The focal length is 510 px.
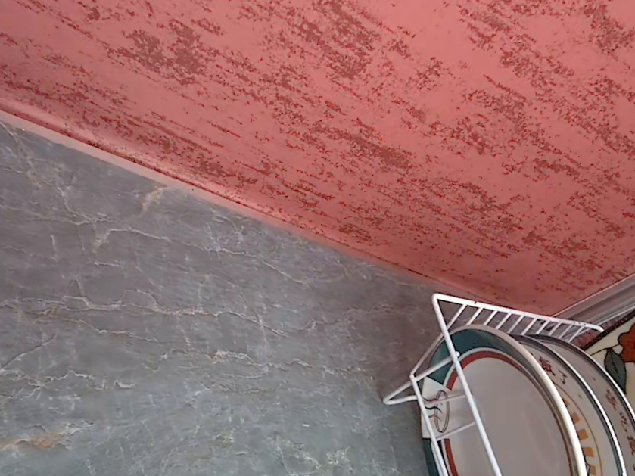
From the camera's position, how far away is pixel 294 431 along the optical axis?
44.2 centimetres

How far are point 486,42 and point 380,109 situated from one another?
0.101 meters

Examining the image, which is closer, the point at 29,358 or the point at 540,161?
the point at 29,358

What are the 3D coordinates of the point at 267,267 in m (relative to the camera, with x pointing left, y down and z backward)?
(0.056, 0.030, -0.533)

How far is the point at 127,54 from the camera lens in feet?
1.389

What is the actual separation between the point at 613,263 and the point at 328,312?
48.7 cm

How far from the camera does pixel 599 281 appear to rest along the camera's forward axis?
843 millimetres

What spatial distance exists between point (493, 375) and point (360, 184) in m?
0.238

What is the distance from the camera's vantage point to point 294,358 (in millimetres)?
489

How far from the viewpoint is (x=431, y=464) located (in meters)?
0.521

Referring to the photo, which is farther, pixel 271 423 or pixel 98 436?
pixel 271 423

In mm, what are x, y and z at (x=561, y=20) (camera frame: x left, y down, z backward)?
(-197, -167, -468)

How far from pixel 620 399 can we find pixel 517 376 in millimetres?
86

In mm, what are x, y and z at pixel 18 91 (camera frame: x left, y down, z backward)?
(271, -123, -435)

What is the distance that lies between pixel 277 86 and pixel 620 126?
14.29 inches

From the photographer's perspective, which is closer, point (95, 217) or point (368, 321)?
point (95, 217)

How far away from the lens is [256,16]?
41.7 centimetres

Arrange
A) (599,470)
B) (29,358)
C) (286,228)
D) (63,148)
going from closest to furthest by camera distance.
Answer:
(29,358)
(599,470)
(63,148)
(286,228)

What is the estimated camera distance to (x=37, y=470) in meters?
0.296

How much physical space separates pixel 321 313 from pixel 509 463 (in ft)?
0.701

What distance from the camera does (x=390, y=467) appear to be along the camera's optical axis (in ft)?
1.624

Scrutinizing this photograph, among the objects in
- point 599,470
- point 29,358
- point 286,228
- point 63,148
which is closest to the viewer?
point 29,358

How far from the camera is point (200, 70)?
0.446 meters
